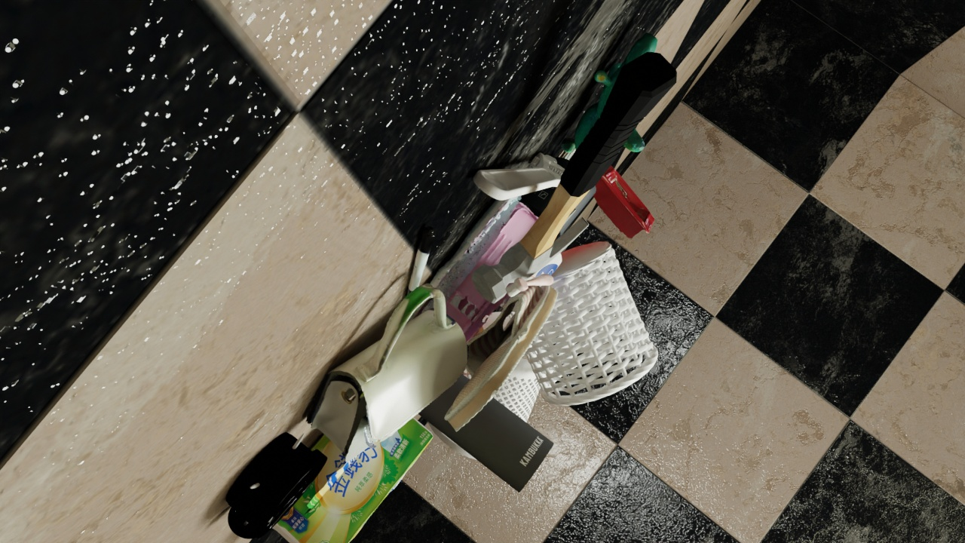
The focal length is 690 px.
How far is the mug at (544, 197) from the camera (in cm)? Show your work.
Opposite edges: (525, 166), (579, 216)
Physical span ≈ 9.7 cm
Apparent span = √((579 − 525)² + (216 − 166)²) = 74 px
Distance = focal length × physical span ÷ apparent span = 690 × 9.7 ÷ 74 = 90.4 cm
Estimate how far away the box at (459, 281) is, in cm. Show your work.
Opposite edges: (533, 212), (448, 316)
Physical span ≈ 15.4 cm
Apparent span = √((533 − 448)² + (316 − 212)²) = 134 px
Distance = focal length × physical span ÷ apparent span = 690 × 15.4 ÷ 134 = 79.3 cm
